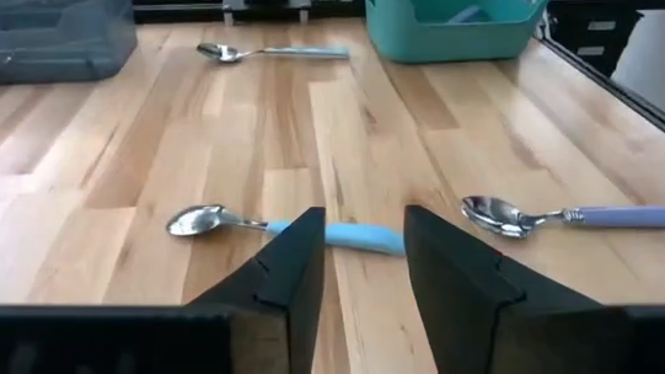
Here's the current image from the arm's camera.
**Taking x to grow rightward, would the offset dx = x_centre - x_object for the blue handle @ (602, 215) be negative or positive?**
negative

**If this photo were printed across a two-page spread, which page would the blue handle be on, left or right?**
right

